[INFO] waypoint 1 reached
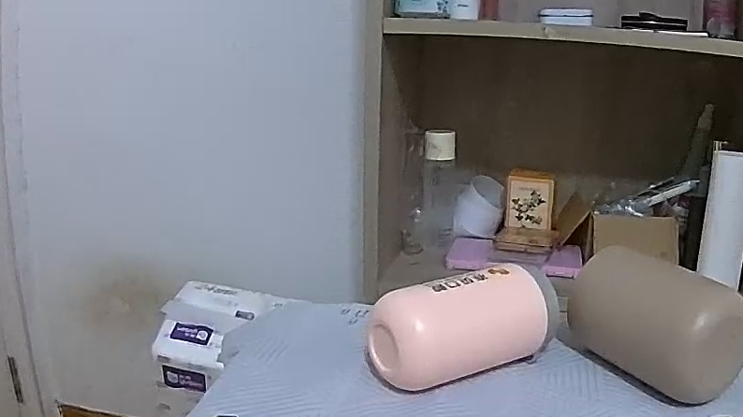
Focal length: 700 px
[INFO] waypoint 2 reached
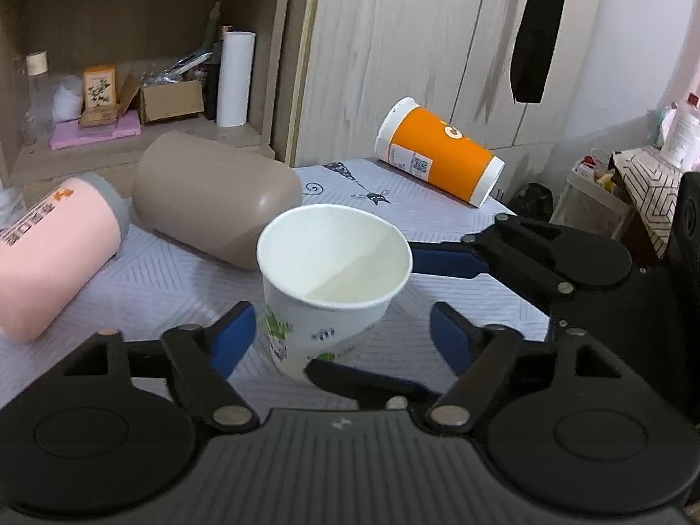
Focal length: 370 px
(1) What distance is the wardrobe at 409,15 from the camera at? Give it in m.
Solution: 0.575
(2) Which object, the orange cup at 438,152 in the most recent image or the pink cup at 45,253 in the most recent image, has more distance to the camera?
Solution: orange cup
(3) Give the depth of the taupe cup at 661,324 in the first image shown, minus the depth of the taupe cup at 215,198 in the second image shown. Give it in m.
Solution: 0.178
